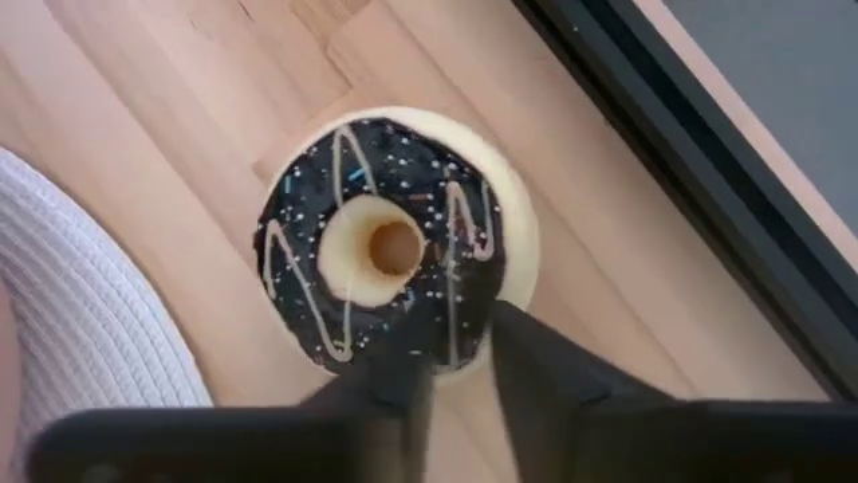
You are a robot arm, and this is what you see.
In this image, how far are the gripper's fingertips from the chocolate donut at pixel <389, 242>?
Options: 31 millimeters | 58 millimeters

31 millimeters

